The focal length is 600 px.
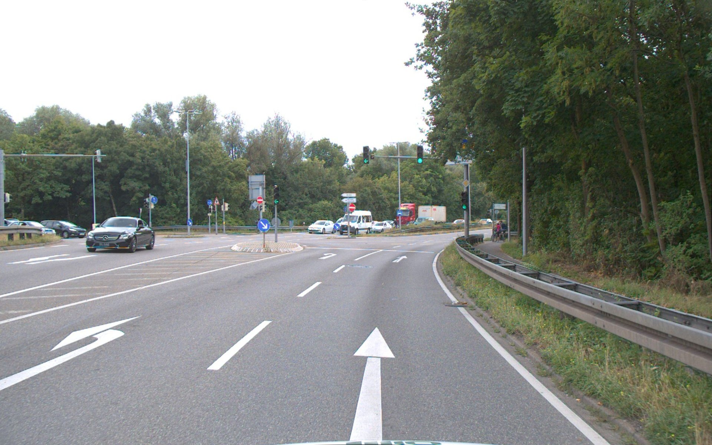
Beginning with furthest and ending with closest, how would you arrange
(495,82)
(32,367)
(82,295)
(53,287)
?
(495,82) > (53,287) > (82,295) > (32,367)

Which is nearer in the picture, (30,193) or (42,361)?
(42,361)

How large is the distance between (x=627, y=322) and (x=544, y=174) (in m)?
21.4

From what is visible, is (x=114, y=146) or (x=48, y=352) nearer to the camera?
(x=48, y=352)

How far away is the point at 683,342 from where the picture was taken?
492 centimetres

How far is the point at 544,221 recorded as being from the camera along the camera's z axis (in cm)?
2595

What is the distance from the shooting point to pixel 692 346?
4795 millimetres

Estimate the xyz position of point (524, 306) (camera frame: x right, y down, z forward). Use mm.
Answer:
(2545, 1300, 9369)

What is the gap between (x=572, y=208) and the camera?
64.4ft

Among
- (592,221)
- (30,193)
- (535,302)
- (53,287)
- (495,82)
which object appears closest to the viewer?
(535,302)

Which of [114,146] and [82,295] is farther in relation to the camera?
[114,146]

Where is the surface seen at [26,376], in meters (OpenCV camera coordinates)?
(-3.05, 1.37, 5.43)

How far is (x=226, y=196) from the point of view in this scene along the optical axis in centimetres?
7736

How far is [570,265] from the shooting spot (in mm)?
18915

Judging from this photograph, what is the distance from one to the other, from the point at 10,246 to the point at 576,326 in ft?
85.3

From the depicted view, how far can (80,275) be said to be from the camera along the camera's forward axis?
1555 centimetres

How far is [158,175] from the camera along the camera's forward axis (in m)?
72.0

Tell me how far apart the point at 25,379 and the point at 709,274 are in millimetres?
11480

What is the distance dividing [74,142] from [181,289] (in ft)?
220

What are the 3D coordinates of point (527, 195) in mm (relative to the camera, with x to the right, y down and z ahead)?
(8172, -1108, 29598)

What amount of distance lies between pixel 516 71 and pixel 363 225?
54974 mm

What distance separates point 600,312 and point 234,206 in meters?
73.9

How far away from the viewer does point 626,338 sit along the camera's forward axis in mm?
6234
